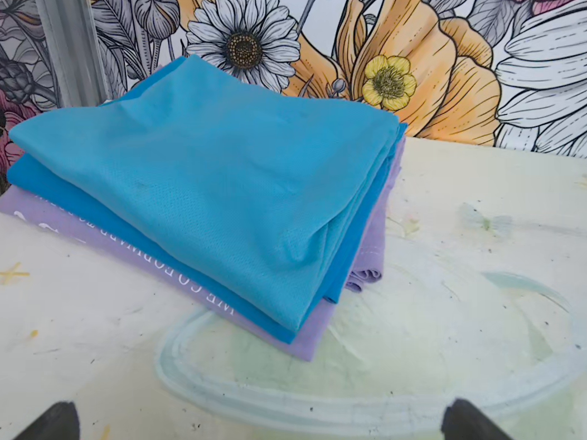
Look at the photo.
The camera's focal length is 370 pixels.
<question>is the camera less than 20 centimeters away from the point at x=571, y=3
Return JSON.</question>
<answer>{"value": false}</answer>
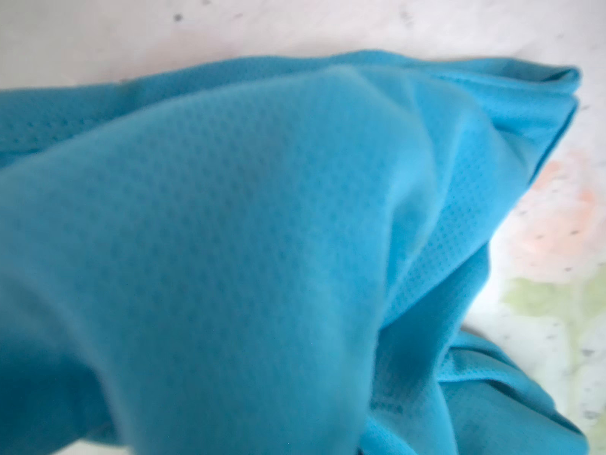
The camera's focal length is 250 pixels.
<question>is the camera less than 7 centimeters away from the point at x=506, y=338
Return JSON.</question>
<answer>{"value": false}</answer>
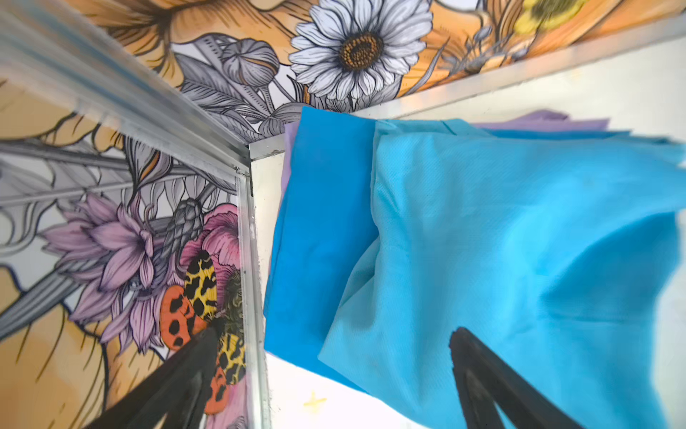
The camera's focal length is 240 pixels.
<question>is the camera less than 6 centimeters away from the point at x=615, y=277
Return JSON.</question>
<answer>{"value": false}</answer>
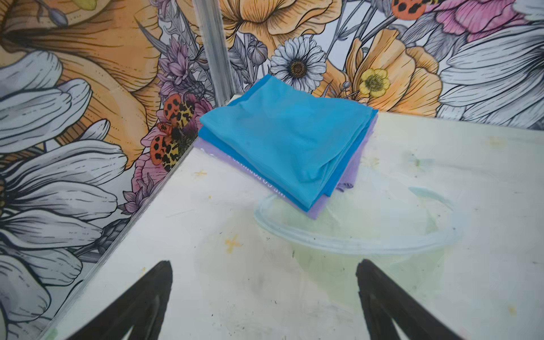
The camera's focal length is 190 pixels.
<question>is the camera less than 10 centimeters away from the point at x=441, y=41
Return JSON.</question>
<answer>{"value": false}</answer>
